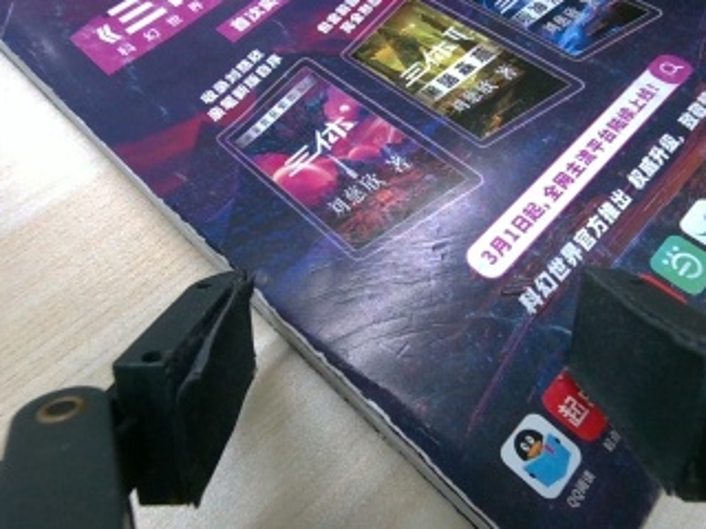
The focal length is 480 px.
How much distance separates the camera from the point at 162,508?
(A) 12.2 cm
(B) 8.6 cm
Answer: (B)
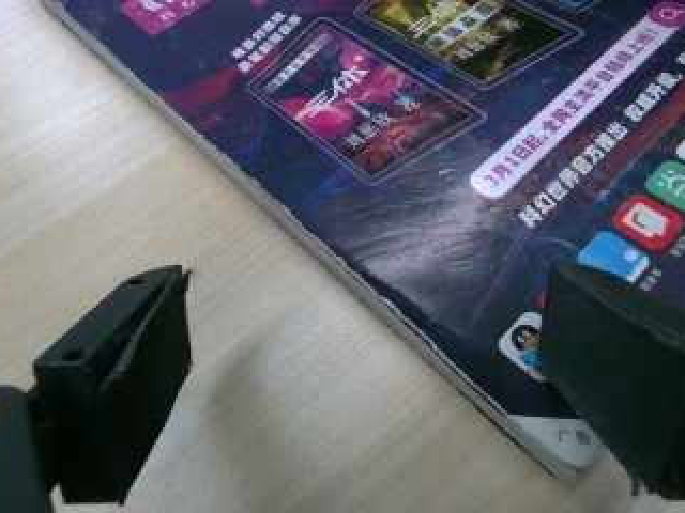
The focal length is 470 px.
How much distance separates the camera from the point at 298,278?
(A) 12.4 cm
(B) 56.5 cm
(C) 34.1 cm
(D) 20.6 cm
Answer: (A)
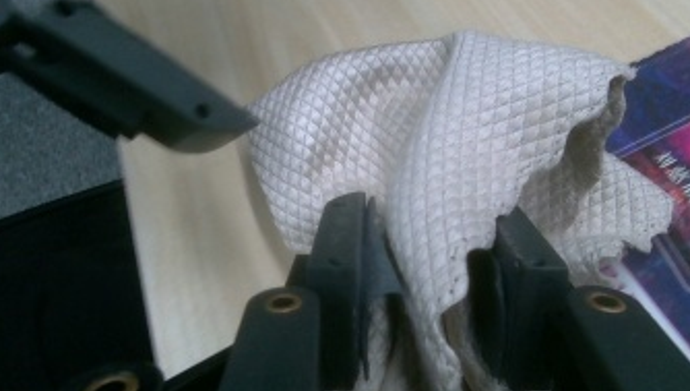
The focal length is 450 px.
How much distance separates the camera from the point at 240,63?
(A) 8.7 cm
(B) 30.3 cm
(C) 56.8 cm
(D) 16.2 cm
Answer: (D)
